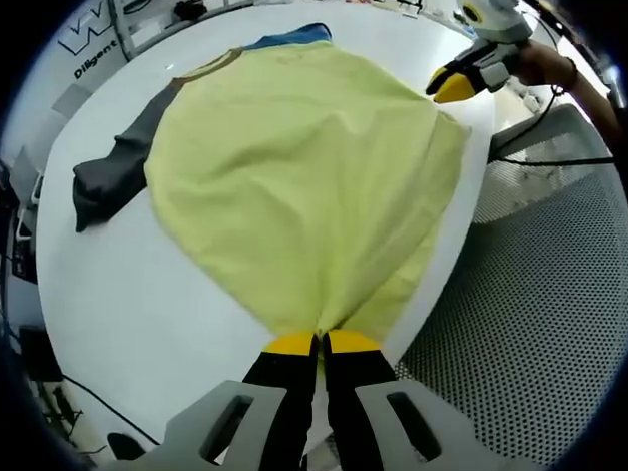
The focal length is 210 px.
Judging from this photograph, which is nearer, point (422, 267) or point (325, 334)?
point (325, 334)

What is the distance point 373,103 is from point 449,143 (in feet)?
0.305

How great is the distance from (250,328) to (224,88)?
27.0 centimetres

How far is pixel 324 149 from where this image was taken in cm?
16.9

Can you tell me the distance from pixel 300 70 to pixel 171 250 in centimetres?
26.1

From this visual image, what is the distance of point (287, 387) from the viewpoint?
6.0cm

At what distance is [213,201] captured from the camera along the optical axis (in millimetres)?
151

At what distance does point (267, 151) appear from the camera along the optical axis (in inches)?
6.60

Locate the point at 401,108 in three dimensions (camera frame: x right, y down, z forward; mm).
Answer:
(94, -139, 189)

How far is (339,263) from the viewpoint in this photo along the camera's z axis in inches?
5.37

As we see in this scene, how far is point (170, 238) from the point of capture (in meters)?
0.141

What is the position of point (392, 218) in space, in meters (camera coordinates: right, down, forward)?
(0.056, -0.012, 0.146)

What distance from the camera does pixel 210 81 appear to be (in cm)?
21.5

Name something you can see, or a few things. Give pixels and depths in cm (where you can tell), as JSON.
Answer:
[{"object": "yellow T-shirt", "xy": [294, 166], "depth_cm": 16.3}, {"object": "black cable", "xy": [534, 161]}, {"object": "blue sleeve", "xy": [294, 36]}, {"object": "grey mesh chair", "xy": [515, 297]}, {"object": "grey sleeve", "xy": [110, 180]}, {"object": "white table", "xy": [124, 297]}]

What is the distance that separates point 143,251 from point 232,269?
9.0 centimetres

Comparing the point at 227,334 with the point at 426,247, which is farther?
the point at 426,247

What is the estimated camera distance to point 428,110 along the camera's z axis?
19.1cm

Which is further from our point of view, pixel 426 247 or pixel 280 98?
pixel 280 98
